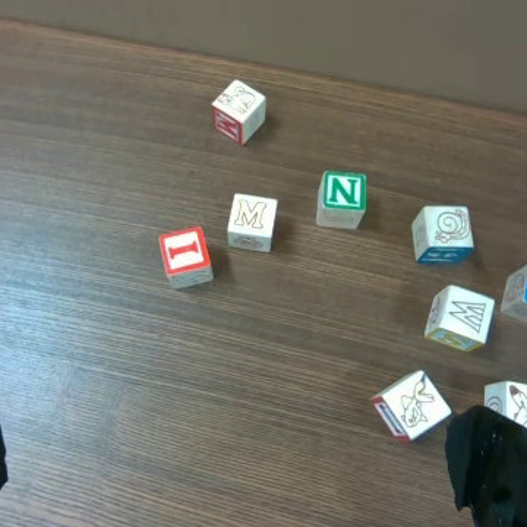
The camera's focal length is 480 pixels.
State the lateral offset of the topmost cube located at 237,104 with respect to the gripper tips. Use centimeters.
right 0.2 centimetres
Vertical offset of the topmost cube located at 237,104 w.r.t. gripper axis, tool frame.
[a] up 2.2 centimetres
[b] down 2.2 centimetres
[a]
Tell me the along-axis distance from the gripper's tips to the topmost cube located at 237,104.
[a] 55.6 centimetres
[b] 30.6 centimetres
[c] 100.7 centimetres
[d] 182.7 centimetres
[b]
